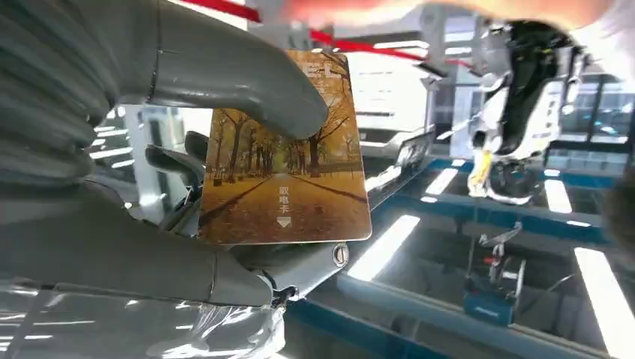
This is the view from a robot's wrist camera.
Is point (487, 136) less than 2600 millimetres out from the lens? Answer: yes
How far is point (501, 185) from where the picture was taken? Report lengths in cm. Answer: 176.7 centimetres
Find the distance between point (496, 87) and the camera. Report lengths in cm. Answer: 145.8 centimetres
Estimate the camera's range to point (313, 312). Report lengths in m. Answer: 2.328 metres
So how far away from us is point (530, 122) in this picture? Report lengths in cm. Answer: 152.0 centimetres
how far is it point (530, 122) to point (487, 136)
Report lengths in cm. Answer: 21.9 centimetres
